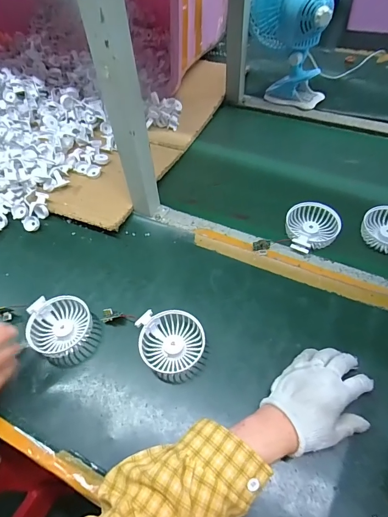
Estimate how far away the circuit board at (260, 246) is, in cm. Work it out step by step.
Edges: (252, 246), (271, 244)
Actual size ≈ 3.1 cm
Apparent size = sqrt((271 - 252)^2 + (246 - 244)^2) = 19 px
Focal length ≈ 330 px
Depth = focal length * actual size / apparent size = 330 * 3.1 / 19 = 53.8 cm
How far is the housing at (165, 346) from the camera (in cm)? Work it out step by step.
Edges: (138, 342), (205, 342)
Actual size ≈ 9.6 cm
Apparent size = 205 - 138 = 67 px
Depth = focal length * actual size / apparent size = 330 * 9.6 / 67 = 47.3 cm
